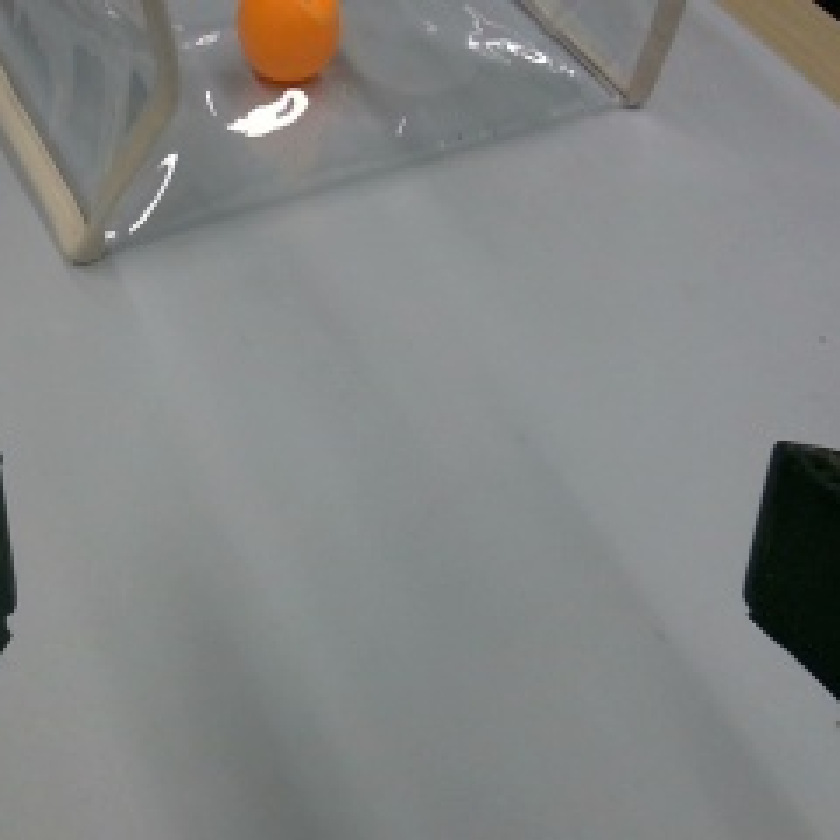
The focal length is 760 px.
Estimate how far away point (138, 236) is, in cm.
25.9
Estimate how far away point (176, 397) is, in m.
0.229
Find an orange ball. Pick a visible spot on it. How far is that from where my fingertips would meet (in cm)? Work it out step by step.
Where the fingertips would meet: at (373, 463), depth ≈ 11.2 cm
Orange ball: at (306, 40), depth ≈ 28.8 cm
Ahead = object depth - fingertip depth = 28.8 - 11.2 = 17.6 cm
Right of the fingertips ≈ -1.2 cm
Down from the fingertips ≈ -15.0 cm
Straight-line distance = √(ahead² + right² + down²) = √(17.6² + (-1.2)² + (-15.0)²) = 23.2 cm
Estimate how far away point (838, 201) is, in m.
0.303
